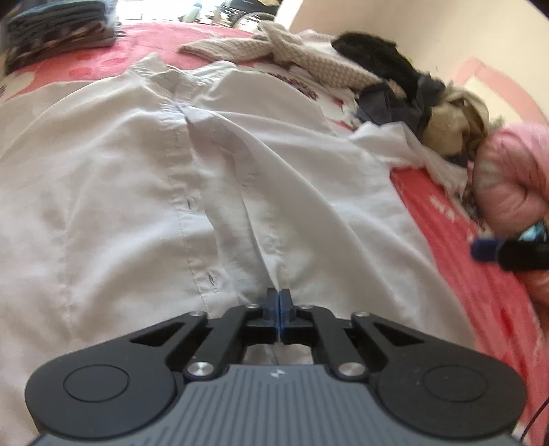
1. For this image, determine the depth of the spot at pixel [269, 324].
Around 9.9 cm.
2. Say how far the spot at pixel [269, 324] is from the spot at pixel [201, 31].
Around 75.4 cm.
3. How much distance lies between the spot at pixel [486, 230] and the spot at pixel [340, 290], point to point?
Around 51.3 cm.
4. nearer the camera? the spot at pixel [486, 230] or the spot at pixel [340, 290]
The spot at pixel [340, 290].
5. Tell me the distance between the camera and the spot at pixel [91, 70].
Around 25.0 cm.
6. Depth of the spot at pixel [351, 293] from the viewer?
Around 17.6 cm.
